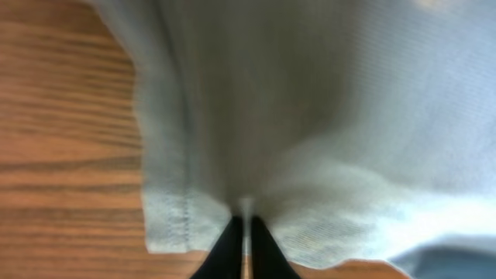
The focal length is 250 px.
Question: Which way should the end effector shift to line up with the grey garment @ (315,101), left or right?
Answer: Right, I think.

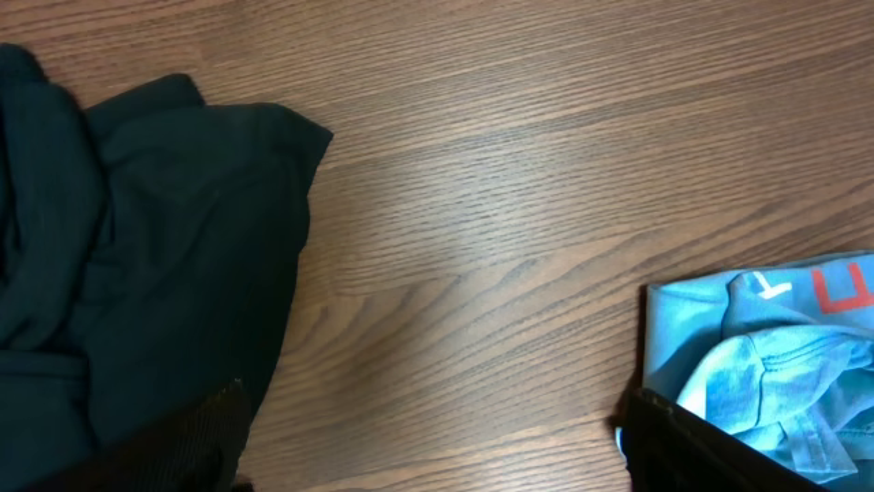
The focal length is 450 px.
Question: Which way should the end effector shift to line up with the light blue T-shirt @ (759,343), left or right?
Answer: Right, I think.

